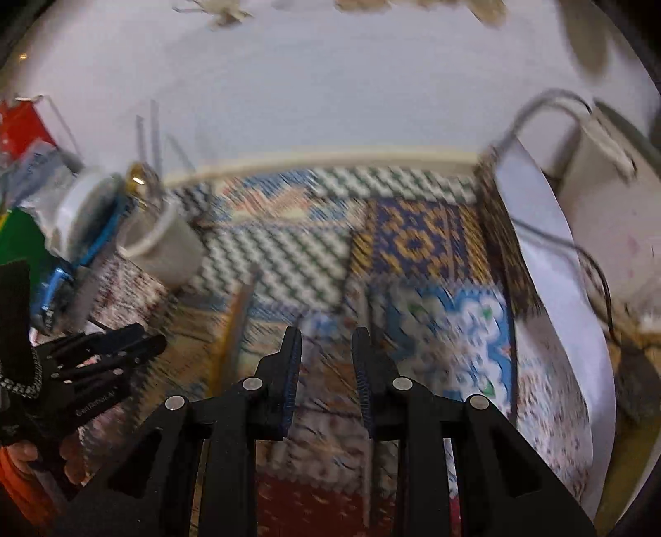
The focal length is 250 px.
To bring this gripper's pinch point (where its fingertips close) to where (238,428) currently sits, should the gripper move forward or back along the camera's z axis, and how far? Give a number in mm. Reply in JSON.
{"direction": "back", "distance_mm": 71}

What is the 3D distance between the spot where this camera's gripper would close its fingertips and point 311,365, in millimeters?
108

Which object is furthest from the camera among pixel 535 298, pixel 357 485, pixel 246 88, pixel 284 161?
pixel 284 161

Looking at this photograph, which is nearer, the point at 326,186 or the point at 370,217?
the point at 370,217

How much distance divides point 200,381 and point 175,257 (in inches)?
5.70

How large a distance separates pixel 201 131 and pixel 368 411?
0.40m

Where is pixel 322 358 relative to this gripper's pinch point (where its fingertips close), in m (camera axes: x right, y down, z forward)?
(-0.002, 0.043, 0.097)

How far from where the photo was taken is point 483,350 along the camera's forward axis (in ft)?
0.65

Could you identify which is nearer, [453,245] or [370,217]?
[453,245]

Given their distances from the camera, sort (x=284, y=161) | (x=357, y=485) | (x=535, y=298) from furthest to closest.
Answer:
(x=284, y=161)
(x=535, y=298)
(x=357, y=485)

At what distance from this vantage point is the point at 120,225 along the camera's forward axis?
1.222ft

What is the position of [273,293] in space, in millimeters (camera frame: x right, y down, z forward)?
(-54, 23, 272)

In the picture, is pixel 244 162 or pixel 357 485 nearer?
pixel 357 485

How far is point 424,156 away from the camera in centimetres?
29.7

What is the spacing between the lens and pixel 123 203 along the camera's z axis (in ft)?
1.26

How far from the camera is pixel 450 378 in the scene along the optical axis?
0.19m

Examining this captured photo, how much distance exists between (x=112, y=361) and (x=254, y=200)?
0.943 feet

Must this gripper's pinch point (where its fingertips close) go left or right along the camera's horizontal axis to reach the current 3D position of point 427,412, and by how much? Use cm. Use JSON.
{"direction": "right", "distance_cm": 2.9}

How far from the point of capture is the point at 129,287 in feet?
1.06

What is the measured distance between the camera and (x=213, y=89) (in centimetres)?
24.6

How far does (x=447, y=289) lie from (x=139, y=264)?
34.2 cm

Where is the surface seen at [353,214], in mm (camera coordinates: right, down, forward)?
(38, -73, 311)

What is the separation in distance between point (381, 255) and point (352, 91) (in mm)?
200

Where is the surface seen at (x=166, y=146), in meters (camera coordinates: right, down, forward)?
(-0.260, -0.210, 0.326)

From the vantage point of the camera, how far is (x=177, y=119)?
0.930 feet

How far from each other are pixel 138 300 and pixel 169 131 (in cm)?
26.5

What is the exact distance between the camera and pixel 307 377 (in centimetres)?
21.9
